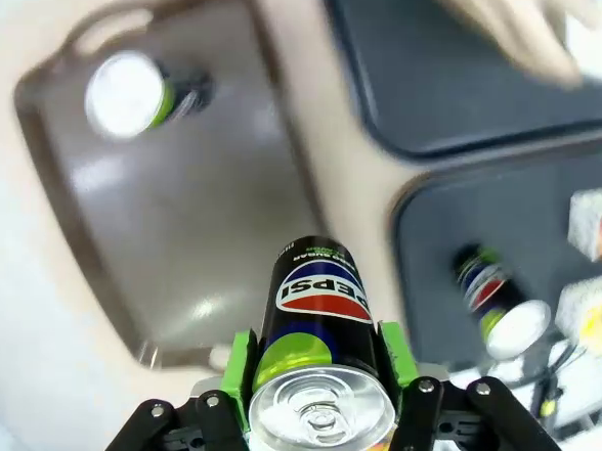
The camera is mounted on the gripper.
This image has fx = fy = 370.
Between the spot at <401, 196> and the spot at <238, 327>, how much farther out is the latter? Tell me briefly.
Answer: About 7.3 centimetres further away.
Where along the depth axis is the spot at <93, 323>, counting from the camera? Tell me briefly.
Answer: Around 43.6 centimetres.
Order the spot at <31, 126> and the spot at <568, 404> by distance to the camera: which is closest? Tell me briefly.
Answer: The spot at <31, 126> is the nearer one.
Camera distance of the spot at <434, 46>? Tell me briefly.
Answer: The camera is 28.1 centimetres from the spot at <434, 46>.
Could you estimate how far the spot at <331, 97> is from the camera? Tell me briefly.
Answer: Maybe 30.7 centimetres.
